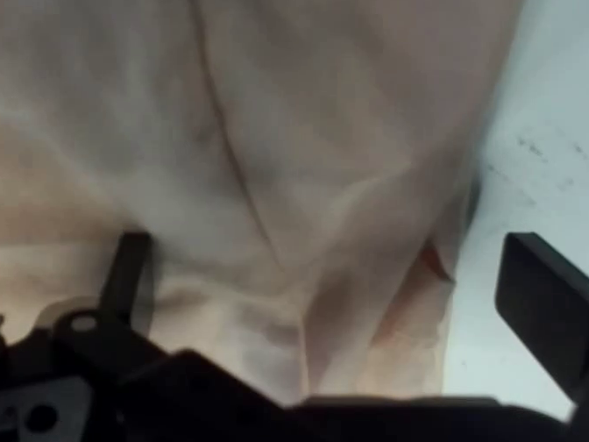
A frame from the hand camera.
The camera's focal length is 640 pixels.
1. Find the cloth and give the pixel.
(75, 93)
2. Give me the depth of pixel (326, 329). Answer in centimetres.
17.4 cm
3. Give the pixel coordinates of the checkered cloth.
Not visible
